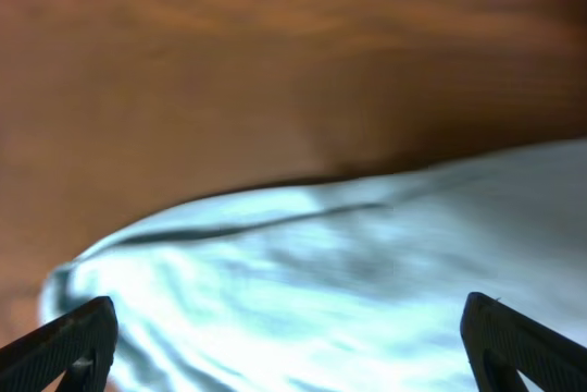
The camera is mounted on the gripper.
Tell me the along-axis distance from the gripper's tips to the fabric @ column 287, row 289. Answer in a sentence.
Ignoring sideways offset, the fabric @ column 287, row 289 is ahead of the fingertips along the tool axis by 8.5cm.

